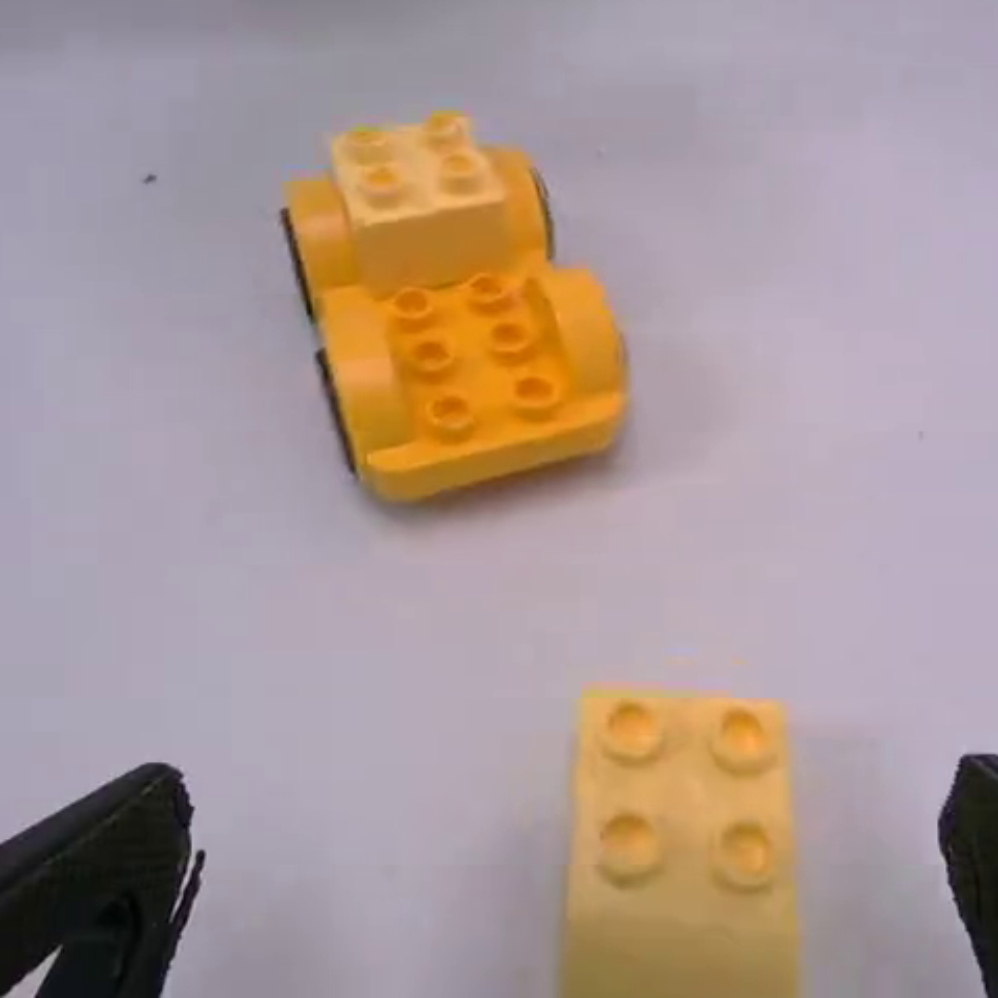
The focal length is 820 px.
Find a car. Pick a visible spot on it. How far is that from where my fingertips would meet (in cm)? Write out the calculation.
Where the fingertips would meet: at (573, 807), depth ~ 9.5 cm
Car: at (492, 384), depth ~ 16.5 cm
Forward = object depth - fingertip depth = 16.5 - 9.5 = 7.0 cm
Right of the fingertips ~ -1.6 cm
Down from the fingertips ~ -6.0 cm
Distance = sqrt(forward**2 + right**2 + down**2) = sqrt(7.0**2 + (-1.6)**2 + (-6.0)**2) = 9.4 cm
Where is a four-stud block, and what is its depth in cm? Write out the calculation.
Location: (684, 874)
Edges: (571, 843), (794, 843)
Apparent span = 794 - 571 = 223 px
Real span ~ 3.1 cm
Distance = focal length * real span / apparent span = 820 * 3.1 / 223 = 11.4 cm
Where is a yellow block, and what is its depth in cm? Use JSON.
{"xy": [417, 201], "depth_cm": 17.0}
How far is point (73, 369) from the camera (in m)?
0.19
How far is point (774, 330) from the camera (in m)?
0.21
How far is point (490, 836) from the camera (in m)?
0.13
